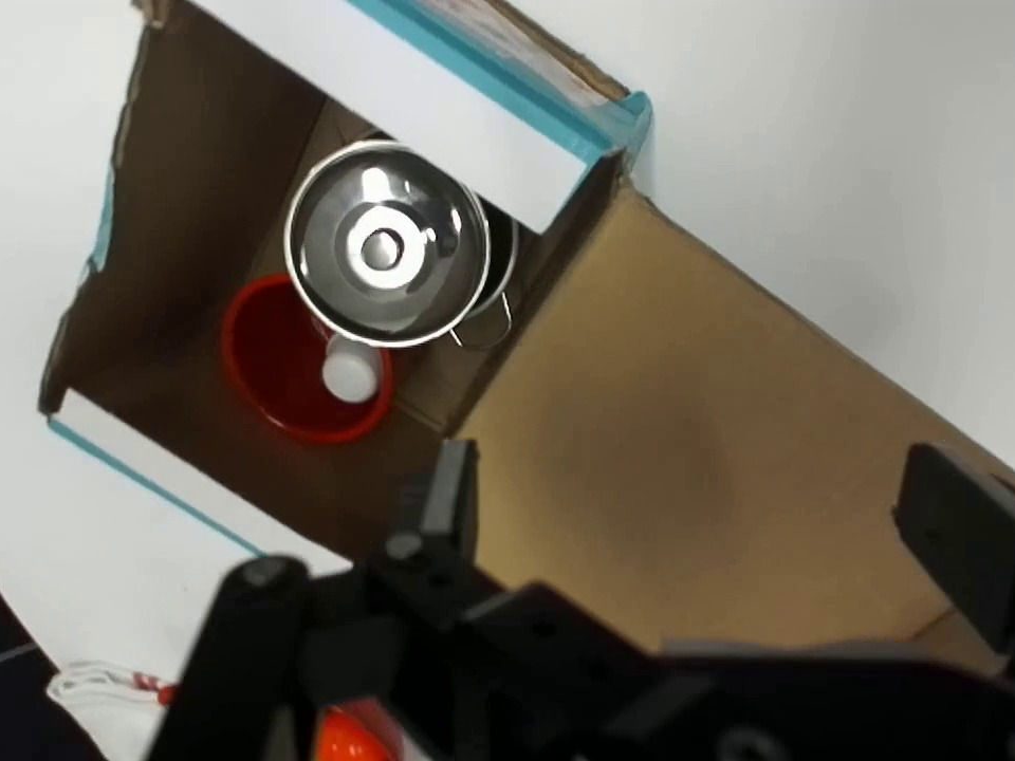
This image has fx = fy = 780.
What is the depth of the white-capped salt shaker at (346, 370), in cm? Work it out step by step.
Real span ≈ 3.2 cm
Opposite edges: (323, 362), (381, 383)
Span in the image = √((381 − 323)² + (383 − 362)²) = 62 px
Depth = focal length × real span / span in the image = 780 × 3.2 / 62 = 40.3 cm
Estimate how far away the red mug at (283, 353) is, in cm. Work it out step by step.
Real span ≈ 9.4 cm
Opposite edges: (227, 311), (377, 423)
Span in the image = √((377 − 227)² + (423 − 311)²) = 187 px
Depth = focal length × real span / span in the image = 780 × 9.4 / 187 = 39.2 cm
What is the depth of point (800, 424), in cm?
23.3
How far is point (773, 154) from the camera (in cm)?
38.2
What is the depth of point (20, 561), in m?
0.646
